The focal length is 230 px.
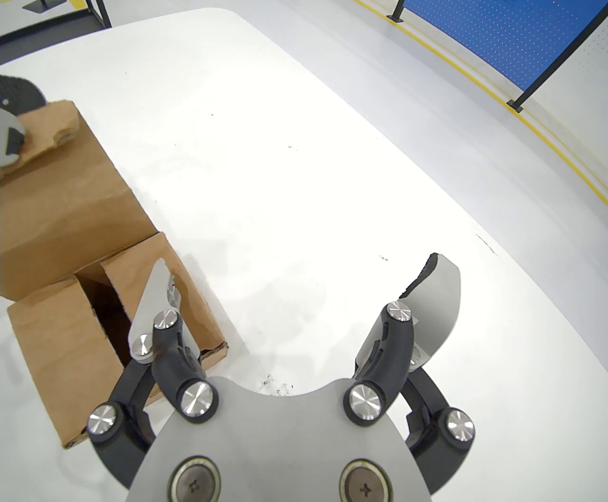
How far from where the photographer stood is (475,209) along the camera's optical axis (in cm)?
120.4

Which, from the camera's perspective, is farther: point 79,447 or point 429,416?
point 79,447

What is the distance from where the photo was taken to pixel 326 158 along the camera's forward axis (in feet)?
0.956

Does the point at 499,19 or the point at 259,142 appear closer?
the point at 259,142

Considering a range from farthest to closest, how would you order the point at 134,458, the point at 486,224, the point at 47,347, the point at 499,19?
the point at 499,19, the point at 486,224, the point at 47,347, the point at 134,458

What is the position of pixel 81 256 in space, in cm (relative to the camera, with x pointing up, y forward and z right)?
(-0.5, 12.9, -11.8)

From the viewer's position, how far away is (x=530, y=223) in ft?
4.045

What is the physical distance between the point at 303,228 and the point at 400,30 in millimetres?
2854

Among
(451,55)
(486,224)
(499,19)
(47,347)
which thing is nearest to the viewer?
(47,347)

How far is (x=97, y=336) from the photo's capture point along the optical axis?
12.6 centimetres

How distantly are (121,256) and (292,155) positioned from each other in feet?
0.701

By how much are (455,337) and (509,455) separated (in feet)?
0.367

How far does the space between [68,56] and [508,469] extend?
2.400 feet

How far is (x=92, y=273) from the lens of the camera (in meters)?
0.143

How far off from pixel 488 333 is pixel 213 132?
386 mm

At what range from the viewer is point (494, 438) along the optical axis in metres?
0.188

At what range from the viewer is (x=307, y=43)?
5.411ft

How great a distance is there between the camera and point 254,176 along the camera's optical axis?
26.5cm

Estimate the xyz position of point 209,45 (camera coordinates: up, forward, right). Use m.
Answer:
(0.330, 0.360, -0.131)

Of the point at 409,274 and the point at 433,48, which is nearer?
the point at 409,274

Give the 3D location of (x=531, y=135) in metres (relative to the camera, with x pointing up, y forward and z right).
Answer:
(0.875, 1.609, 1.890)

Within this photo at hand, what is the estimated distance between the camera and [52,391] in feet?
0.366

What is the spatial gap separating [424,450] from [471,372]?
212 mm
